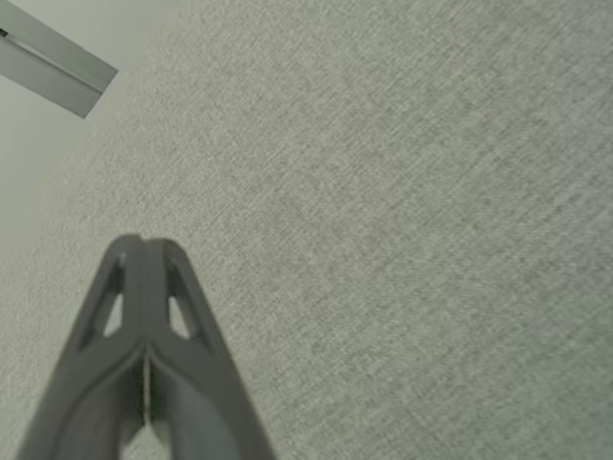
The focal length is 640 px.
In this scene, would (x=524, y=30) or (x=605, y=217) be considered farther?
(x=524, y=30)

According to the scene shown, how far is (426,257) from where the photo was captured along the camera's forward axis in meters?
0.183

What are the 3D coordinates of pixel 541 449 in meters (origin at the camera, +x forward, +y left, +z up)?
(0.150, -0.046, -0.045)

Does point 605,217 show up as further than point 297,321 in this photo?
No

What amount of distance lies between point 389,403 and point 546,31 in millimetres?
103

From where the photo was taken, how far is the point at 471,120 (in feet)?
0.620

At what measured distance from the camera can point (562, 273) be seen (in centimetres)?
16.0

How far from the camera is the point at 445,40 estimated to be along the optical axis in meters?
0.206

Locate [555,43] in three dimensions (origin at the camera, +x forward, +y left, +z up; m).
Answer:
(0.182, -0.061, 0.048)

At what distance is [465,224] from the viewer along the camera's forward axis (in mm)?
179

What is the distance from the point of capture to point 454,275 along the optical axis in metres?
0.176

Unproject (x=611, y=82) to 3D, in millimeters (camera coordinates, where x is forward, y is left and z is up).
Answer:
(168, -68, 34)

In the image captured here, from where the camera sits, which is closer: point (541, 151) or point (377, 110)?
point (541, 151)

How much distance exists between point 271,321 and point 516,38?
0.348ft

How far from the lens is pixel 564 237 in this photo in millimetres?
162

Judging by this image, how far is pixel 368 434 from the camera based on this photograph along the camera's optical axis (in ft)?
0.573

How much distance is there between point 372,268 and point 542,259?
4.5cm

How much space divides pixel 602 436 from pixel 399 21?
135 millimetres

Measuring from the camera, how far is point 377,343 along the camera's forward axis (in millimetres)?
183

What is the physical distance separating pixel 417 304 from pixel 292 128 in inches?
3.47

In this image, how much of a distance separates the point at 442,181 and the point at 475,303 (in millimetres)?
36
